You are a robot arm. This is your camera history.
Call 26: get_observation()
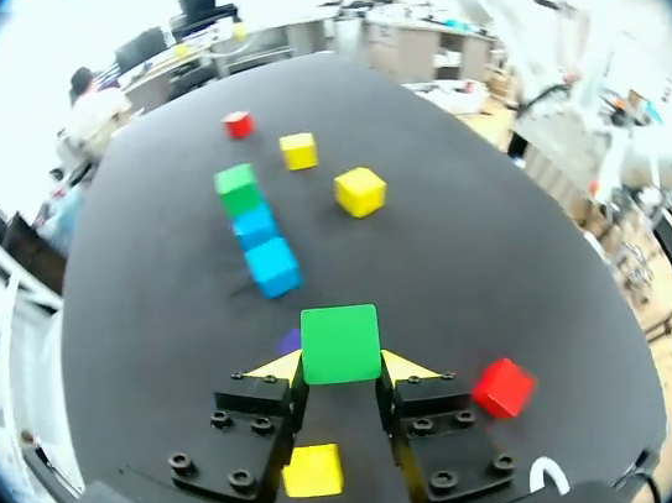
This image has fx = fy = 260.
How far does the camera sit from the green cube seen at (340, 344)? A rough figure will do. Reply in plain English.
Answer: The green cube seen at (340, 344) appears at a camera distance of 99 millimetres.
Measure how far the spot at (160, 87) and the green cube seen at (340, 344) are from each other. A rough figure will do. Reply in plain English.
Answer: Taking depth into account, the spot at (160, 87) and the green cube seen at (340, 344) are 2949 millimetres apart.
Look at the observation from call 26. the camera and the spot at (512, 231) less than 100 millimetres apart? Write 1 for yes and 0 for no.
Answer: 0
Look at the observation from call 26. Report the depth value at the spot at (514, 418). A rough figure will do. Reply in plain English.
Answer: The distance from the camera to the spot at (514, 418) is 133 millimetres.
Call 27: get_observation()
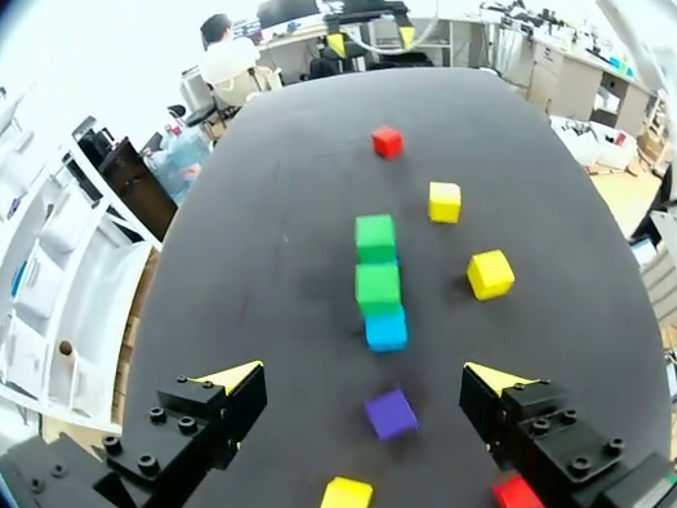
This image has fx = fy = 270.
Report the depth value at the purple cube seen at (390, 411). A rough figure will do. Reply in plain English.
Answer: From where the picture was taken, the purple cube seen at (390, 411) is about 167 millimetres away.
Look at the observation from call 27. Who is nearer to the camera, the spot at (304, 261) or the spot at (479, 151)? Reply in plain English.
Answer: Of the two, the spot at (304, 261) and the spot at (479, 151), the one nearest the camera is the spot at (304, 261).
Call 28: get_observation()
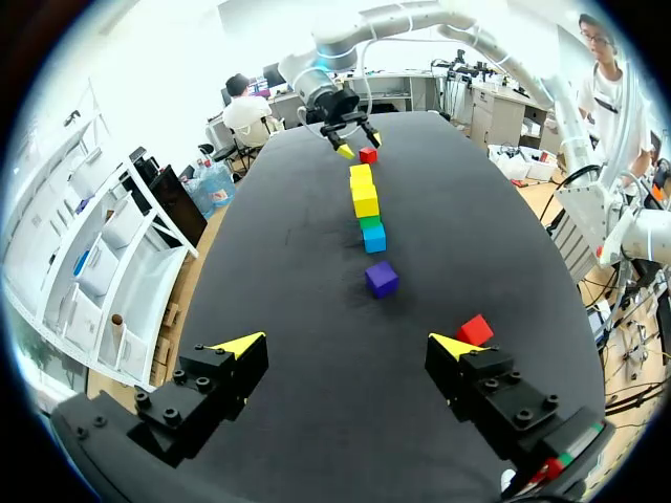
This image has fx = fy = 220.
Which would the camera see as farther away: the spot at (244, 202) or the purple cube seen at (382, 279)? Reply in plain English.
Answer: Of the spot at (244, 202) and the purple cube seen at (382, 279), the more distant from the viewpoint is the spot at (244, 202).
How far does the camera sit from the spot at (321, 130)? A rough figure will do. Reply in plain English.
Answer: The estimated depth of the spot at (321, 130) from the camera is 454 millimetres.
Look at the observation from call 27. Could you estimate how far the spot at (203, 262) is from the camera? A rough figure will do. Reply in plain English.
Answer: The spot at (203, 262) is at a depth of 328 millimetres.
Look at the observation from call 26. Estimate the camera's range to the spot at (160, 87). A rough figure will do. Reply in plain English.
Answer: Measured from the camera, the spot at (160, 87) is 1763 millimetres away.
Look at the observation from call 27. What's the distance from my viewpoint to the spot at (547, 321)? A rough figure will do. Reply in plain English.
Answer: Measured from the camera, the spot at (547, 321) is 197 millimetres away.
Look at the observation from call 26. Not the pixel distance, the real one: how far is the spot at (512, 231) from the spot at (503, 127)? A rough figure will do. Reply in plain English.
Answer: The spot at (503, 127) lies at a distance from the spot at (512, 231) of about 2282 millimetres.
